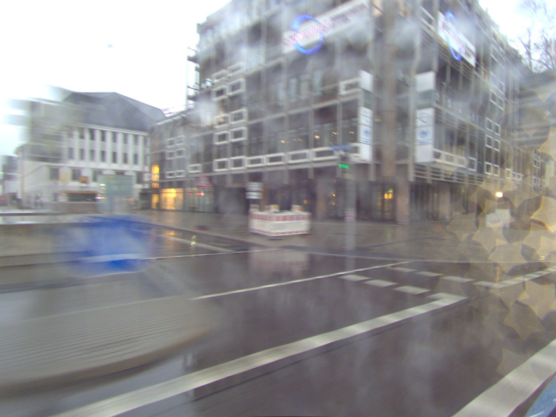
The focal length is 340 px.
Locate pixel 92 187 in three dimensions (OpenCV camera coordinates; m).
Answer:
(-29.93, -3.28, 57.06)

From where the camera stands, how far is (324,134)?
25.3 metres

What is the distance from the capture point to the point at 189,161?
147 feet

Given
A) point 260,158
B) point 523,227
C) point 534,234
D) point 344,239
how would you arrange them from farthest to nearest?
1. point 260,158
2. point 523,227
3. point 534,234
4. point 344,239

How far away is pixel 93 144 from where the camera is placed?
57.1 meters

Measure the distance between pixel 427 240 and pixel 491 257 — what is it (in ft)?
12.6

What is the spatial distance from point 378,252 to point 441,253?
2.04 metres

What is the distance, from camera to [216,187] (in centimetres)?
3991

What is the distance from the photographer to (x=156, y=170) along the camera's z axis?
53916mm

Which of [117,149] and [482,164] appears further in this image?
[117,149]

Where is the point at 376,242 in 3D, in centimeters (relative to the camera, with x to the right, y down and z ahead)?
(394, 132, 1365)

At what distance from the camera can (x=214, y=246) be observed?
1247 cm

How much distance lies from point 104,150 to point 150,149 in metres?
13.3

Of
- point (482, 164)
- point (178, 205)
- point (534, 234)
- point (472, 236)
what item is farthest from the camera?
point (178, 205)

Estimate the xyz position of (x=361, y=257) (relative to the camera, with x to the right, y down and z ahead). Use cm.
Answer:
(255, 143, 1043)

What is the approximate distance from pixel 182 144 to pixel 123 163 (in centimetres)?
2195

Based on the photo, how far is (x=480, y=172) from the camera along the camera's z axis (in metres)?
29.6

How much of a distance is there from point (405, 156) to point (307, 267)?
429 inches

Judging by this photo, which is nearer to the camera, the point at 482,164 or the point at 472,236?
the point at 472,236

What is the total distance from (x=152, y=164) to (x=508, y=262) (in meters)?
50.7

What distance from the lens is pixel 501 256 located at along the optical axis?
10712 mm

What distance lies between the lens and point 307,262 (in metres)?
16.0

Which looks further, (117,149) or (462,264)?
(117,149)
